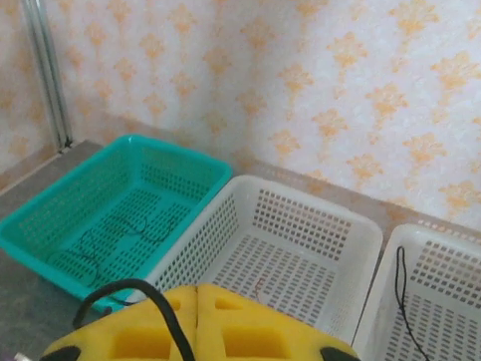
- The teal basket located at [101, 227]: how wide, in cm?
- roughly 35.4 cm
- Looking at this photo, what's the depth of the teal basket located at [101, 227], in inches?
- roughly 29.1 in
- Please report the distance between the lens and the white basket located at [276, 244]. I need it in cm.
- roughly 70.6 cm
